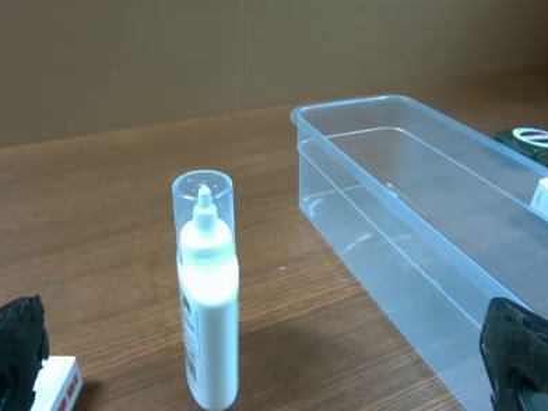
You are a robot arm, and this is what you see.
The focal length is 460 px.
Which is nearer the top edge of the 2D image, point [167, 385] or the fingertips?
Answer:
the fingertips
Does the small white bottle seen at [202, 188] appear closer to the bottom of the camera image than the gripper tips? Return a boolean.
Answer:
false
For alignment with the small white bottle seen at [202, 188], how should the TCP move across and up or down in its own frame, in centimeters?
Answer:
3.0 centimeters left; 3.4 centimeters down
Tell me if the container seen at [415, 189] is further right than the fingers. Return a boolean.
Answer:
true
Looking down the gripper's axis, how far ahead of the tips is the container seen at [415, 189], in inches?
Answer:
about 12.7 inches
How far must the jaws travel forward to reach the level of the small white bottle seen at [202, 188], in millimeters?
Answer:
about 116 millimeters
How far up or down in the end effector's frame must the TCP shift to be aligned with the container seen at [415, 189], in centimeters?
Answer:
15.3 centimeters down
